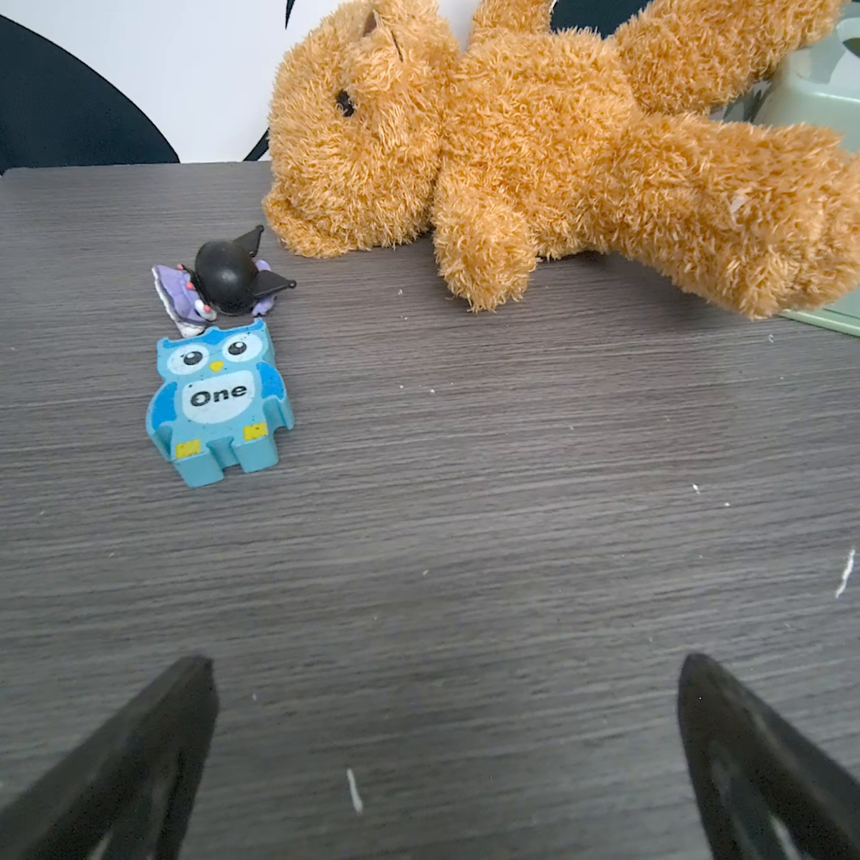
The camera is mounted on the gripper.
### Of the two sideways gaps around the small black figurine near (229, 281), is the gap to the left border the smaller one?
yes

### If I slice the image with a vertical cut through the gripper, which piece, left or right, would contain the small black figurine near (229, 281)?
left

